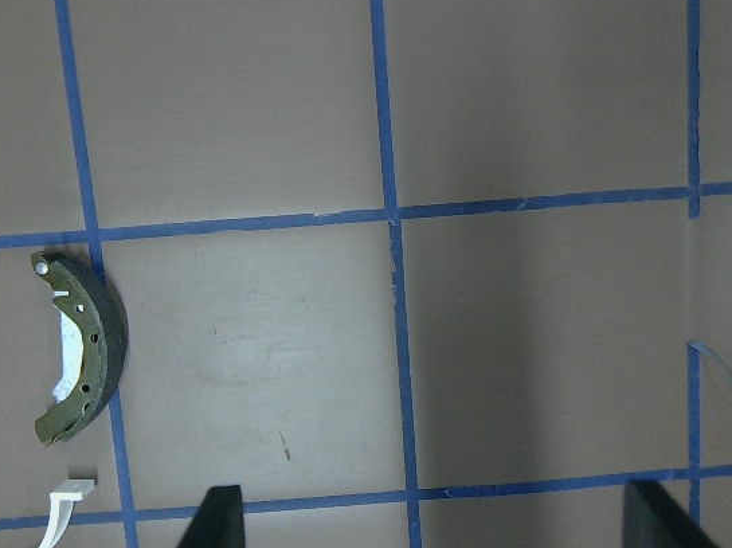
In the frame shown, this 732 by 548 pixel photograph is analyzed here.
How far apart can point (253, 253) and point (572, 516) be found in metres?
0.357

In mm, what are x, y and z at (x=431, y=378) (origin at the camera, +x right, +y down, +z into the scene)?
(55, 87, 525)

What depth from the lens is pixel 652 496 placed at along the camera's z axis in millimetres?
128

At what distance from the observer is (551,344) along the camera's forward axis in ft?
1.698

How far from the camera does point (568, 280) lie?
507 millimetres

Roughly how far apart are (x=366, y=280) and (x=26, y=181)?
277mm

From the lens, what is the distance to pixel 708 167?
48.8cm

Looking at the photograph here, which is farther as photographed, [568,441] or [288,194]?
[568,441]

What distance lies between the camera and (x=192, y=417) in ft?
1.754

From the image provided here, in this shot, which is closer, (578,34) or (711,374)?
(578,34)

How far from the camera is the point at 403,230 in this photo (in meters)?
0.502

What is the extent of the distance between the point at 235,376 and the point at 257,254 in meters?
0.105

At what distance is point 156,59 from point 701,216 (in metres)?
0.445

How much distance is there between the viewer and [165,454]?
54.1 cm

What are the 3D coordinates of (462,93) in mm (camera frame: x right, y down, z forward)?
(75, -139, 482)

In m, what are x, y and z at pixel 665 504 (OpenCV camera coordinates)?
(0.060, 0.047, 0.125)

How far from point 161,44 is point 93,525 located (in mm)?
407

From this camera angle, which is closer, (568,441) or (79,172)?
(79,172)

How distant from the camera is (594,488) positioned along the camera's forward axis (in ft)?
1.773

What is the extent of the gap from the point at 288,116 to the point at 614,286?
295 mm

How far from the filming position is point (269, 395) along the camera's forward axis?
53.0 cm
